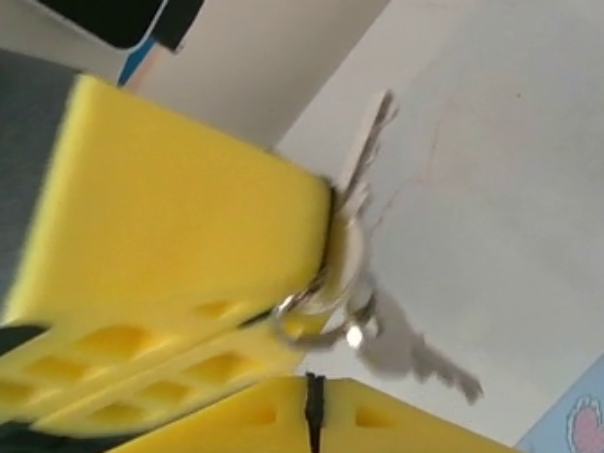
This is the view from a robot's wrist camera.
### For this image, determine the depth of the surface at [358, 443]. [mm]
75 mm from the camera.

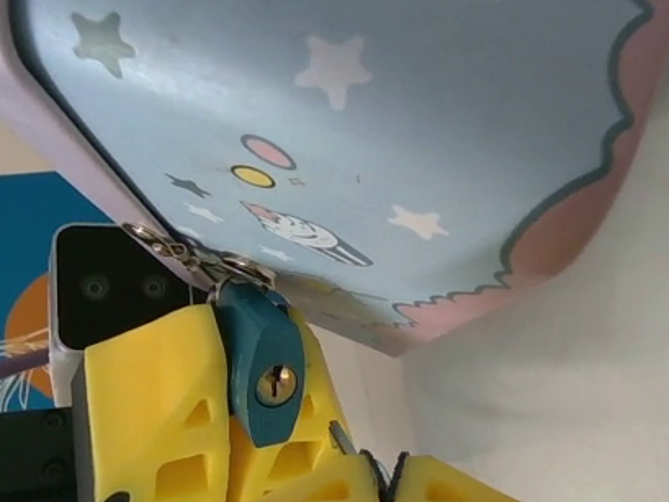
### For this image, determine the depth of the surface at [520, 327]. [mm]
256 mm from the camera.

